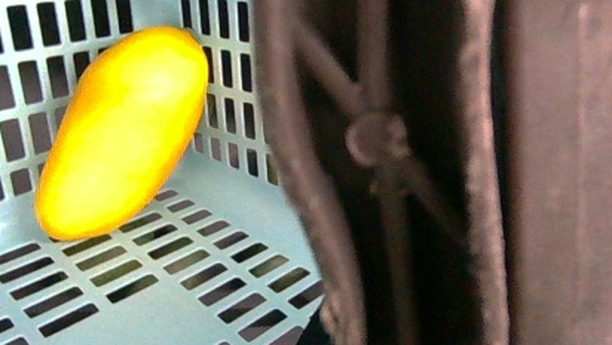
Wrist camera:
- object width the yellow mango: 5.8 cm.
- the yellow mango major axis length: 11.5 cm.
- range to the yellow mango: 28.6 cm.
